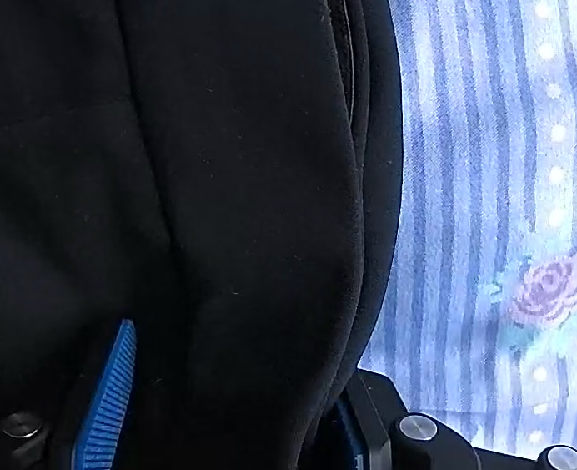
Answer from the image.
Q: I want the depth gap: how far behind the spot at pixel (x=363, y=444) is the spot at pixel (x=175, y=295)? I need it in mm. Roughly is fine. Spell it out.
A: Thirty-one millimetres
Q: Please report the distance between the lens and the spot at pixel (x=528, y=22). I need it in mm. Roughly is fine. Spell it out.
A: One hundred fourteen millimetres
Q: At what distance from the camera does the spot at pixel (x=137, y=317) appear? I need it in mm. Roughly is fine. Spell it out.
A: One hundred thirteen millimetres
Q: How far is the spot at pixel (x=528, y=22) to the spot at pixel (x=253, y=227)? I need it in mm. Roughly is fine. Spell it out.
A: Eighty-eight millimetres
